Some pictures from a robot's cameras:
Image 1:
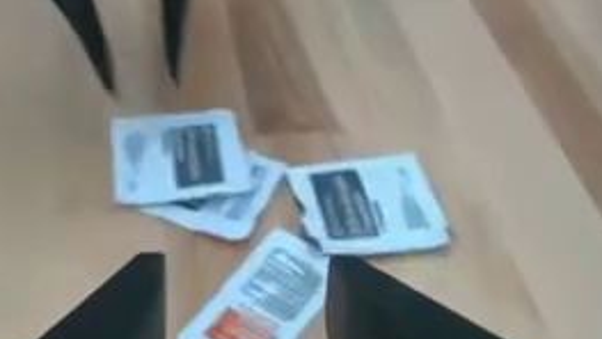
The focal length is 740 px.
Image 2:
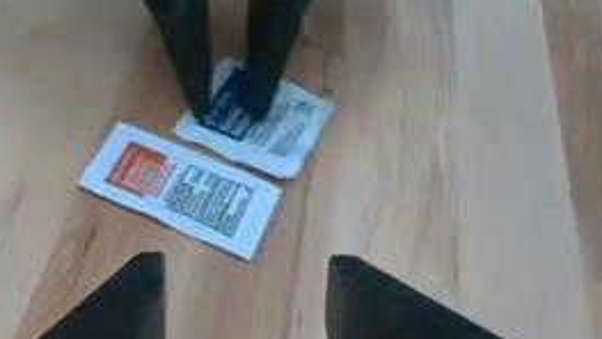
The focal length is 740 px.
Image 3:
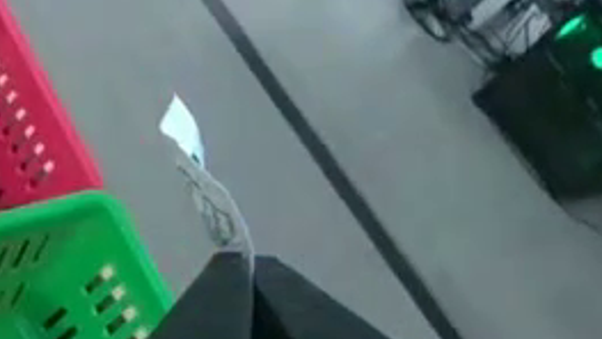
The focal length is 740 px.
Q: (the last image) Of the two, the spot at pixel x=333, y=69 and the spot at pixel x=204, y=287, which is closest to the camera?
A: The spot at pixel x=204, y=287, by the look of it.
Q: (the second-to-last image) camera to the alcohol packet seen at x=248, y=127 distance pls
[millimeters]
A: I'd say 281 mm.
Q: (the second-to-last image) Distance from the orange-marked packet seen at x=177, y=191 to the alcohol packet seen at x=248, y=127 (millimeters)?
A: Looks like 43 mm.
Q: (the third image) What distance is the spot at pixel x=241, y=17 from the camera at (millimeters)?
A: Approximately 2082 mm.
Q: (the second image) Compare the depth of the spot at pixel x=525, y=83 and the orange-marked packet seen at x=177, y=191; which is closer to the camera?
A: The orange-marked packet seen at x=177, y=191 is nearer.
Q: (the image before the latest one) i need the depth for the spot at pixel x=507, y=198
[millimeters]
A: 291 mm or so.
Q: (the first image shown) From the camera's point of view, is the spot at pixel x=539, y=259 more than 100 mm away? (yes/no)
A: yes
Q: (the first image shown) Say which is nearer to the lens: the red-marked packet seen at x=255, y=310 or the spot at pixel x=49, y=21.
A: The red-marked packet seen at x=255, y=310 is closest.
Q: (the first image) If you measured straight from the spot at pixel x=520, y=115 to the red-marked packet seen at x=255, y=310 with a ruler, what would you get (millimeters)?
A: Best guess: 163 mm.
